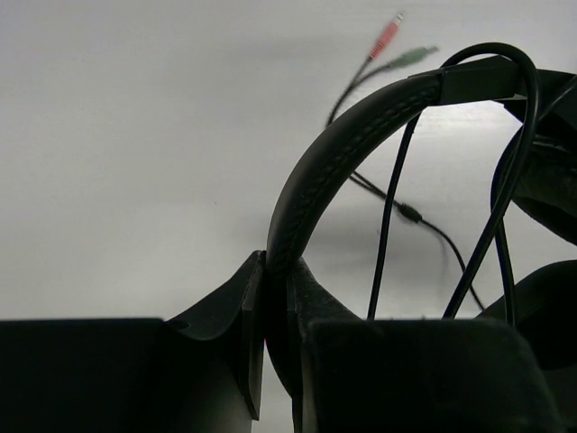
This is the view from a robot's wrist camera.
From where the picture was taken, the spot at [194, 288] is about 324 millimetres away.
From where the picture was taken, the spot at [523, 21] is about 295 millimetres away.
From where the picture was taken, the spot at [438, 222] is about 307 millimetres away.
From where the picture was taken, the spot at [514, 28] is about 296 millimetres away.
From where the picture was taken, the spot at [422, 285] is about 310 millimetres away.
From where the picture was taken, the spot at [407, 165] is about 306 millimetres away.
